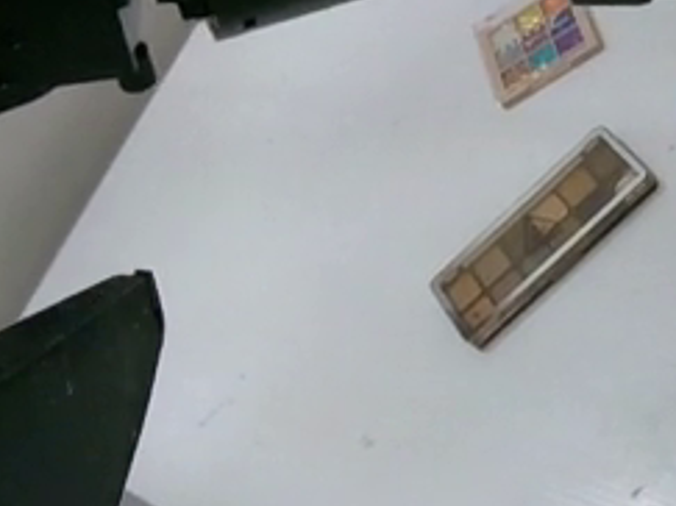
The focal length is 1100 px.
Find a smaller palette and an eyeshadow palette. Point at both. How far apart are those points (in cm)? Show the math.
Smaller palette: pixel (529, 45), depth ≈ 66.5 cm
Eyeshadow palette: pixel (580, 201), depth ≈ 57.7 cm
Gap across the image ≈ 9.5 cm
Depth gap = 66.5 − 57.7 = 8.8 cm
Straight-line distance = √(gap across the image² + depth gap²) = √(9.5² + 8.8²) = 12.9 cm
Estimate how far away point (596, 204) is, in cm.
56.9
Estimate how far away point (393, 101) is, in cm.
71.7
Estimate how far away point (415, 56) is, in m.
0.727
